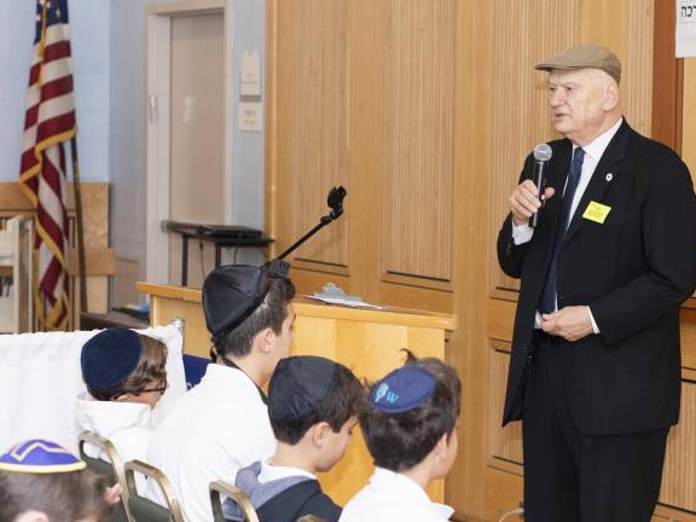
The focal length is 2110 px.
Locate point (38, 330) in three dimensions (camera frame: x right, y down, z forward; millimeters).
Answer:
(-1986, 445, 13543)

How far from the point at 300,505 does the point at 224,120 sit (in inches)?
309

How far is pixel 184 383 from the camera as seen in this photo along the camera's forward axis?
6197 millimetres

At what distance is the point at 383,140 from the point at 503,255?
323 cm

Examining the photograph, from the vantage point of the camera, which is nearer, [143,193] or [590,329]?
[590,329]

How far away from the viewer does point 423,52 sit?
8.97m

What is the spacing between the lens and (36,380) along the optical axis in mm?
5734

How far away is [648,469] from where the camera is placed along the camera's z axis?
587cm

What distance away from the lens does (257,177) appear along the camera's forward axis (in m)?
11.1

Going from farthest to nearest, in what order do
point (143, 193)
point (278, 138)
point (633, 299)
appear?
1. point (143, 193)
2. point (278, 138)
3. point (633, 299)

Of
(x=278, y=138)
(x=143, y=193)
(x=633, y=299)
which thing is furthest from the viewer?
(x=143, y=193)

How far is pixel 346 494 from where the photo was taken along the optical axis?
6165mm

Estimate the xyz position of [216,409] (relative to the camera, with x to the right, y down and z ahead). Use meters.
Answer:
(-0.29, 0.32, 4.59)

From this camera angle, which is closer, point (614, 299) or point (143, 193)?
point (614, 299)

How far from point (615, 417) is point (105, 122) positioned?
9019 millimetres

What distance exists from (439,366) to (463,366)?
468 centimetres

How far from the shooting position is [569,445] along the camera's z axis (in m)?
5.99

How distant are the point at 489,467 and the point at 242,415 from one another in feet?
13.0

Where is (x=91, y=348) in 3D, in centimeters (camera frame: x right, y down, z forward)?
(-65, 22, 535)

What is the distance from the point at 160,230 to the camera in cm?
1321

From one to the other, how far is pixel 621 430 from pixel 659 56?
65.0 inches

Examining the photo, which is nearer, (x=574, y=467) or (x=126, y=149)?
(x=574, y=467)

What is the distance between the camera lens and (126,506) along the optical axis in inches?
175
